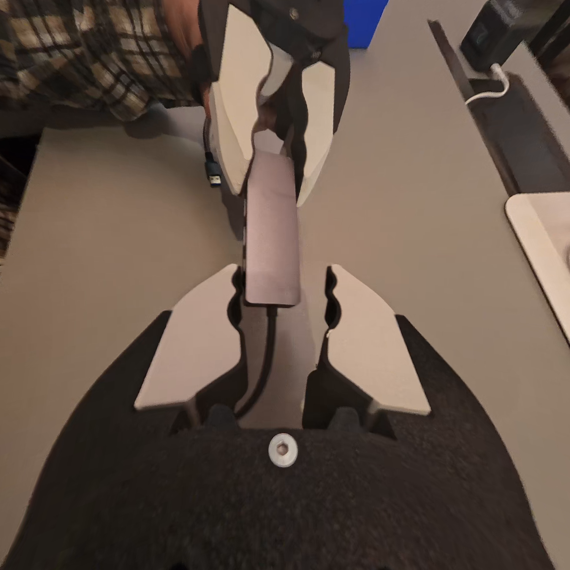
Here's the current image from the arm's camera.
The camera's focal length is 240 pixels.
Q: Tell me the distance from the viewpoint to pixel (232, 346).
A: 7.7 cm
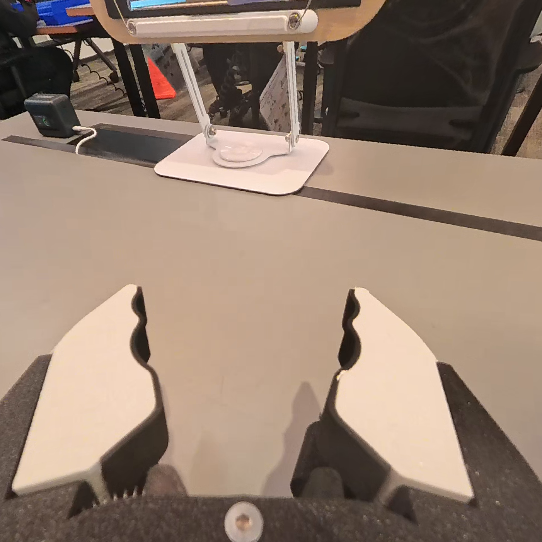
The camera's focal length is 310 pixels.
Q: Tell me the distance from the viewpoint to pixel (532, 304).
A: 26.1 cm
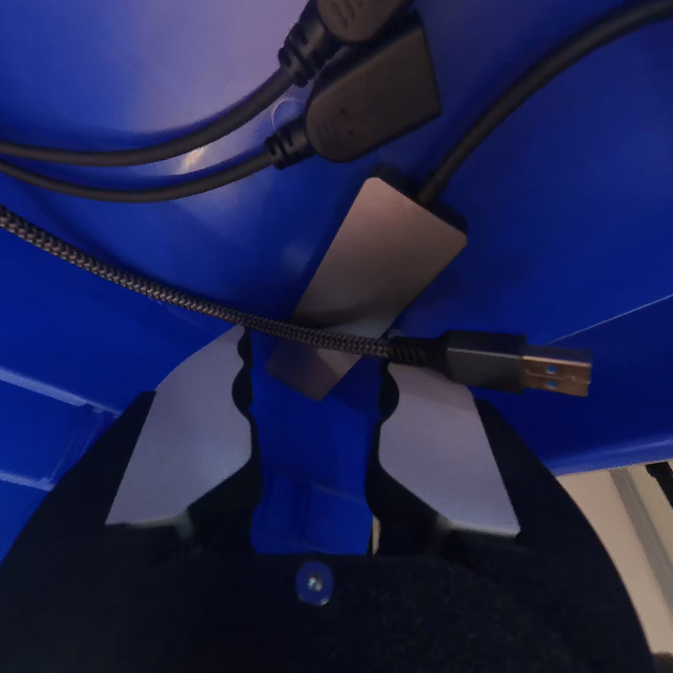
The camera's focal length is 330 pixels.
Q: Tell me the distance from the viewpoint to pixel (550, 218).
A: 10.5 cm
